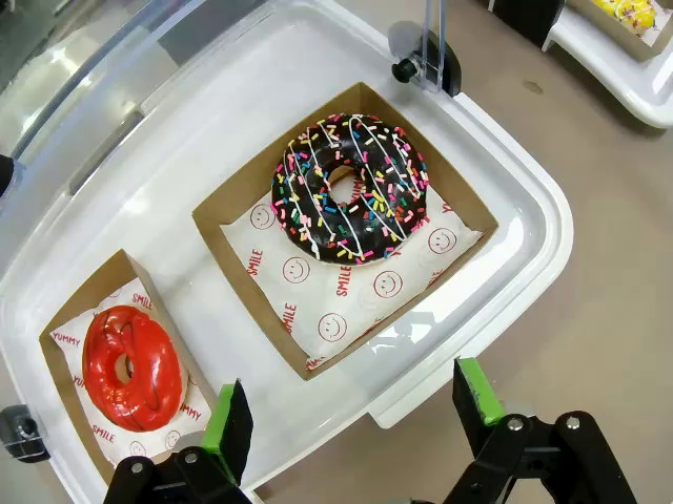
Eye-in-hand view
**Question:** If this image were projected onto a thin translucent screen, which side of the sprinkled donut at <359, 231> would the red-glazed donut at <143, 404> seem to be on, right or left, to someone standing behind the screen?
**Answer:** right

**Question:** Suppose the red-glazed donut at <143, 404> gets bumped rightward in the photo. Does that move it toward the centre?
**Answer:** yes

